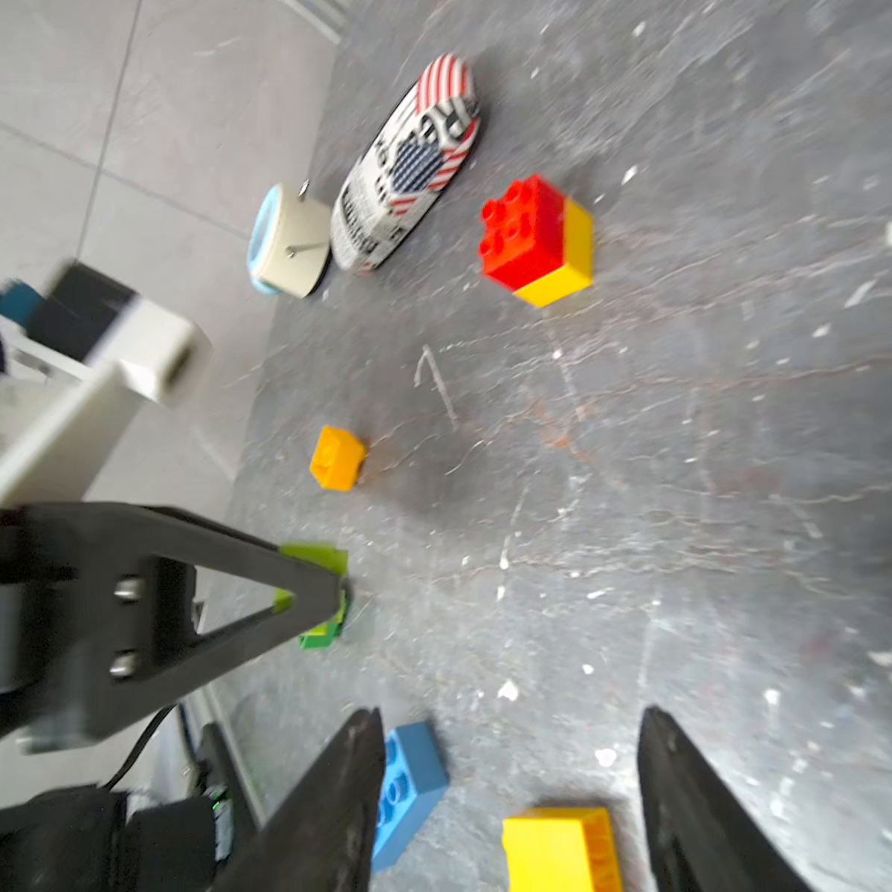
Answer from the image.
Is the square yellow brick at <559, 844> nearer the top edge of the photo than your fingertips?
No
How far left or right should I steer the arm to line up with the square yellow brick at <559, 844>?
1.4 cm right
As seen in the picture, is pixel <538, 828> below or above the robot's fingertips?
Below
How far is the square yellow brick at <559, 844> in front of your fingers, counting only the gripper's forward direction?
About 3.4 cm
